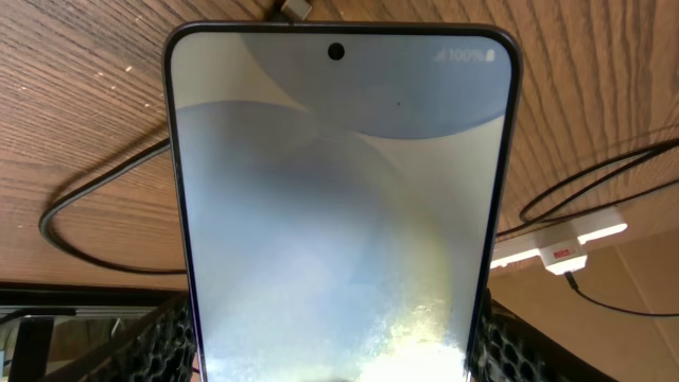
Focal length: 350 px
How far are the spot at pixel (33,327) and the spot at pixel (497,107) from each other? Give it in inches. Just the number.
17.4
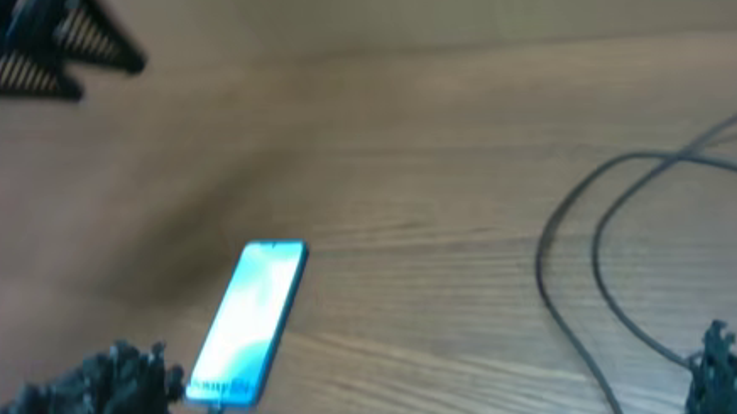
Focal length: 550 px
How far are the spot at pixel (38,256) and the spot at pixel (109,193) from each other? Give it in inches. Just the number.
4.3
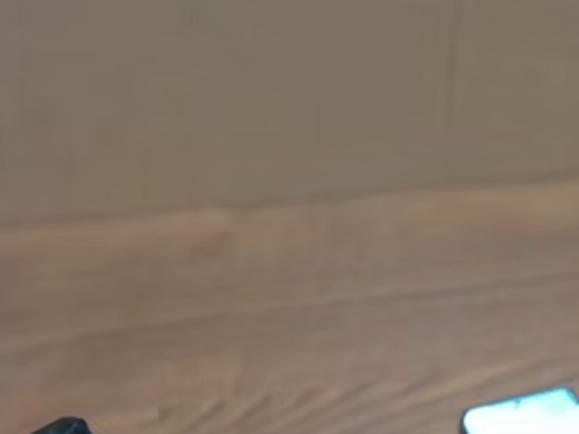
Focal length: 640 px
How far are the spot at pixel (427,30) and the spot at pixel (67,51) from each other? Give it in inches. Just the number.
12.1
